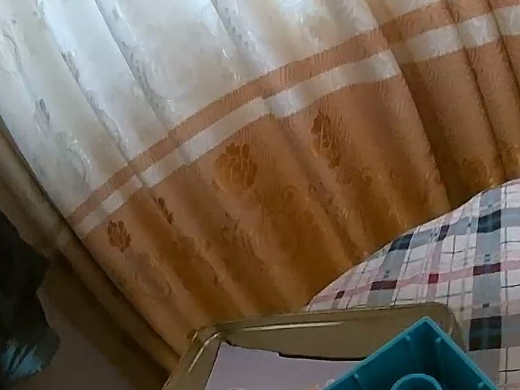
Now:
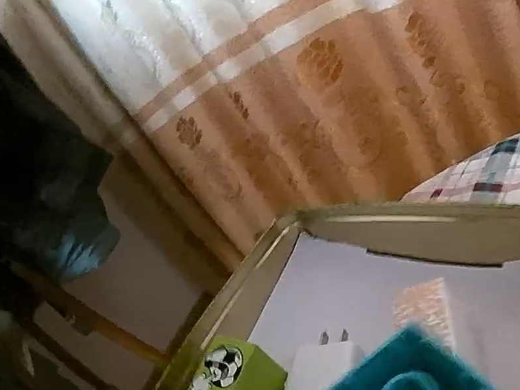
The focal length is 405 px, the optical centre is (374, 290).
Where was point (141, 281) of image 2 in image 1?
[83, 383]
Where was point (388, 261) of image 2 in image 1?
[298, 362]
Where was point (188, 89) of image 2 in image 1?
[116, 193]
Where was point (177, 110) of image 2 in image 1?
[107, 213]
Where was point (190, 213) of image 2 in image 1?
[125, 315]
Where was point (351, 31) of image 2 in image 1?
[263, 134]
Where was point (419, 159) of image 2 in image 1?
[335, 251]
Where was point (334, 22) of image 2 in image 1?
[247, 126]
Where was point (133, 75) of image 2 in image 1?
[65, 178]
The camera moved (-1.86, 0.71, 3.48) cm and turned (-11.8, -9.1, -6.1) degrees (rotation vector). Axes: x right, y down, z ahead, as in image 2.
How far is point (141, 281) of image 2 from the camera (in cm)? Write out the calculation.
In image 1: (83, 383)
Lens distortion: too large to triangulate
Depth ≈ 119.2 cm
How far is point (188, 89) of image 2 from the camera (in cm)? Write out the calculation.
In image 1: (116, 193)
Lens distortion: too large to triangulate
Depth ≈ 70.2 cm
